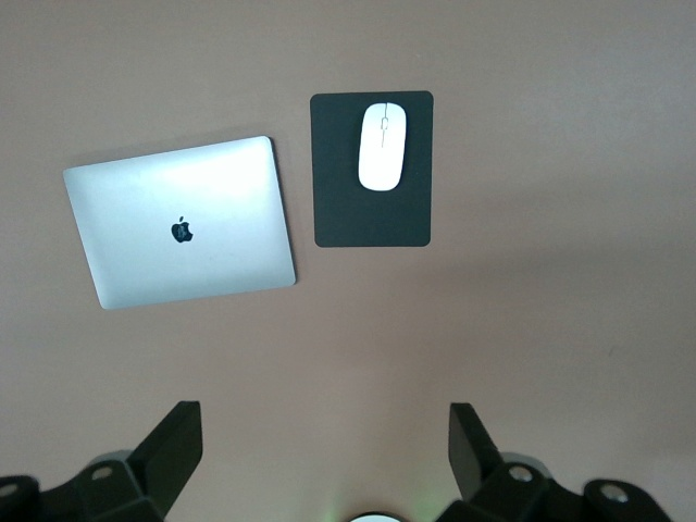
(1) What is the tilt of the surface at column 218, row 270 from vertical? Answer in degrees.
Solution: 89
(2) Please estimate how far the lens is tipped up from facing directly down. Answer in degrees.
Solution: 12
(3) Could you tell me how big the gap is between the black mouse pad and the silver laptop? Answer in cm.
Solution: 3.7
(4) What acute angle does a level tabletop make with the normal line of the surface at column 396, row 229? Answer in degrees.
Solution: 90
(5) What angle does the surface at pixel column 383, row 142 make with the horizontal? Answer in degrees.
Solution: 2
